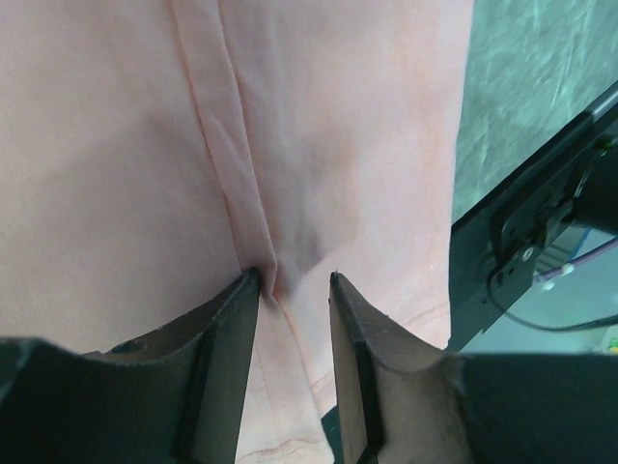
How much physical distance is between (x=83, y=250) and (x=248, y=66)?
75 mm

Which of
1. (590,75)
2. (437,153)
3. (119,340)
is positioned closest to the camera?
(119,340)

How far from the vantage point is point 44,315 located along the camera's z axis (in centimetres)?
11.2

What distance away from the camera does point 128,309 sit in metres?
0.13

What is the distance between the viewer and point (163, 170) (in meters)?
0.12

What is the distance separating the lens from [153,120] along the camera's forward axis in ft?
0.36

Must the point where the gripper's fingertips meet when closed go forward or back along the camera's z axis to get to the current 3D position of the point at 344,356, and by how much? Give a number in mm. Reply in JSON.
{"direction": "back", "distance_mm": 56}

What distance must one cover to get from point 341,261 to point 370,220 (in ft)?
0.07

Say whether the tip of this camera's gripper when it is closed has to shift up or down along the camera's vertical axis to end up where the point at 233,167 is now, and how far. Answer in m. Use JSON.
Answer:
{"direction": "up", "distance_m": 0.040}

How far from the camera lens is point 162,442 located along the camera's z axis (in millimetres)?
63

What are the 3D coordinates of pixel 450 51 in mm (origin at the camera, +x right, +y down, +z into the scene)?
(62, -79, 162)

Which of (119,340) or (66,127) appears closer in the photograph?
(66,127)

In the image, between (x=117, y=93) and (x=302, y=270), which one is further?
(x=302, y=270)

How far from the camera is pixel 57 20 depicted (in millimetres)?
88

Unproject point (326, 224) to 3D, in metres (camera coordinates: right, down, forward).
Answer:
(0.008, -0.004, 0.160)

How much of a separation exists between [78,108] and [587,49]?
0.28 meters

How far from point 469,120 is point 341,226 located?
0.09 metres

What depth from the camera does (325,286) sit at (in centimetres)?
17.4

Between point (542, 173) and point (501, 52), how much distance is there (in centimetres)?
10.4

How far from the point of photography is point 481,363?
1.29 inches

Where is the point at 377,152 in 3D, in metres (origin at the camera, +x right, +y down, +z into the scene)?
(0.030, -0.035, 0.161)

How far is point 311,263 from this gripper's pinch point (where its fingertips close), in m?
0.02

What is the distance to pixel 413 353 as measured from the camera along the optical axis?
72mm

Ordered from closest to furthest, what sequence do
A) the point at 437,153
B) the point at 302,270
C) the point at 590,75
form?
the point at 302,270 → the point at 437,153 → the point at 590,75

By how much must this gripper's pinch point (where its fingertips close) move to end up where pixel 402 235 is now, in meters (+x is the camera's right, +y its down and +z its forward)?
(0.053, -0.017, 0.041)

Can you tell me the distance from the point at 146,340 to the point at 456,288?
0.710ft

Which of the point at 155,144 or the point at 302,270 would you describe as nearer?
the point at 155,144
